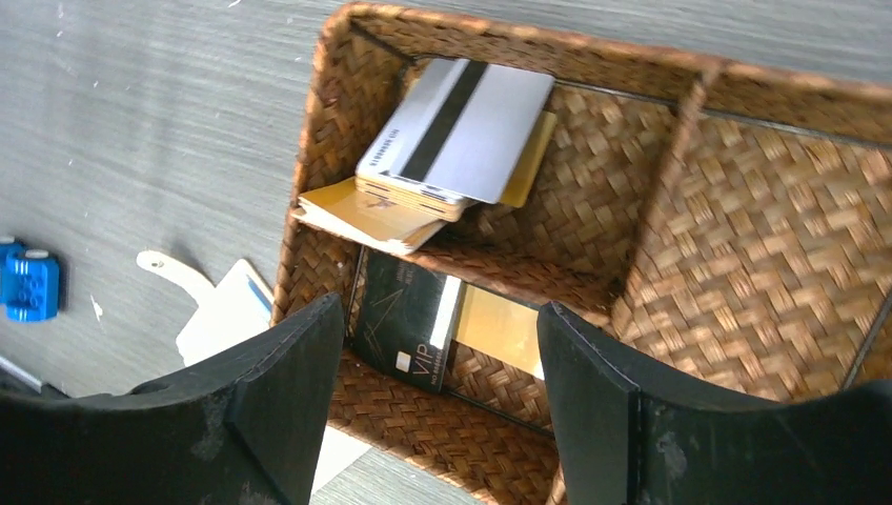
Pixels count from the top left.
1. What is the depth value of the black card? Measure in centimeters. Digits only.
26.6
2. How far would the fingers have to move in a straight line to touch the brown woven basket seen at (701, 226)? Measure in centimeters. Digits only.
15.0
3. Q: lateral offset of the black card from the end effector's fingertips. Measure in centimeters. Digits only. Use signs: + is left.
1.7
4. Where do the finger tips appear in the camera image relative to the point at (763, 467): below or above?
above
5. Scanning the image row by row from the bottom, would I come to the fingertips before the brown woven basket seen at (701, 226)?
yes
